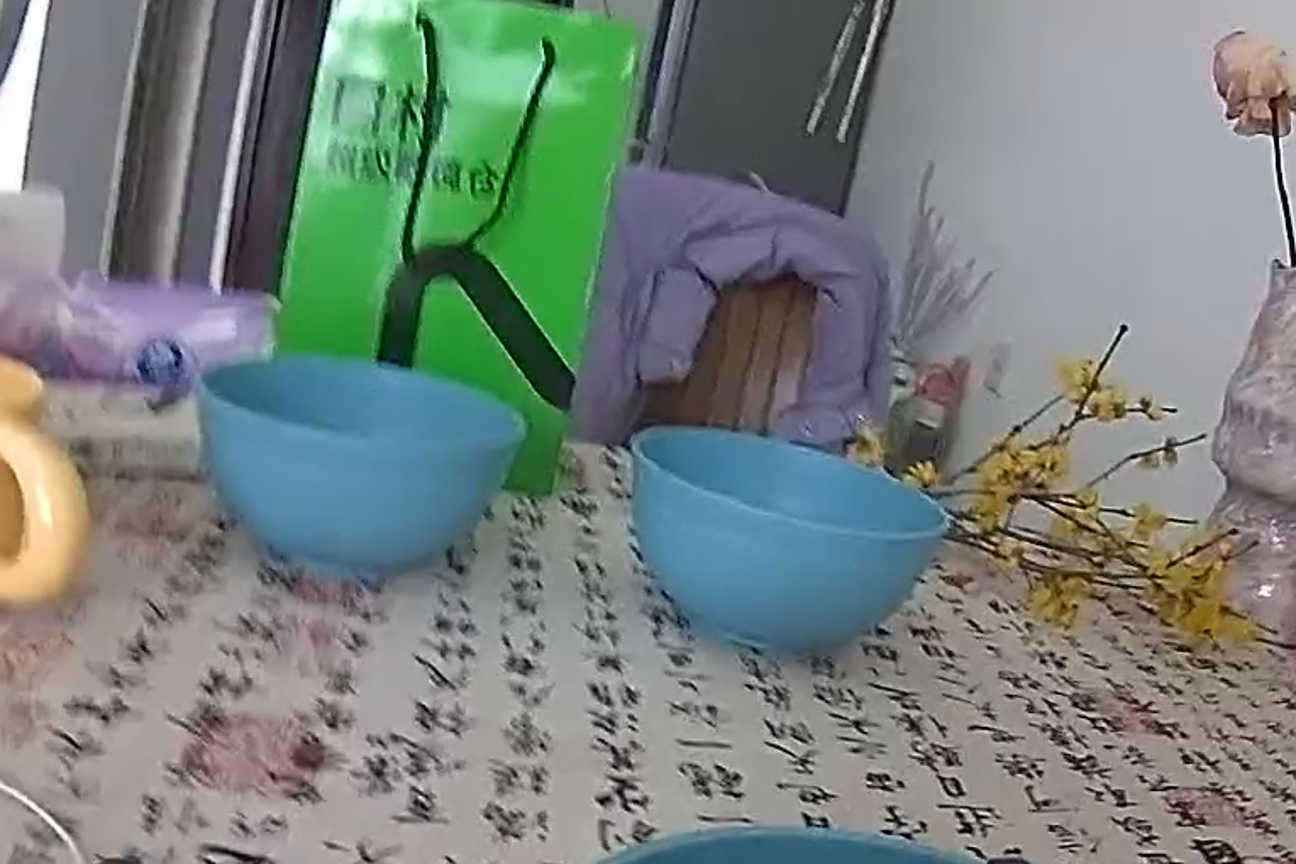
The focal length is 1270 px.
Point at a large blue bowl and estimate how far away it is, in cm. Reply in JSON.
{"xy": [349, 466], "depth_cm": 48.8}
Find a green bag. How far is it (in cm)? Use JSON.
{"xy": [463, 122], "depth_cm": 64.7}
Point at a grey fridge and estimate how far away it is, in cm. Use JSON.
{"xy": [746, 31], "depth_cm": 302.0}
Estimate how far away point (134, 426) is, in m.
0.62
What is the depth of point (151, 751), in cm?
37.1
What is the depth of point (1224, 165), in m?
1.44
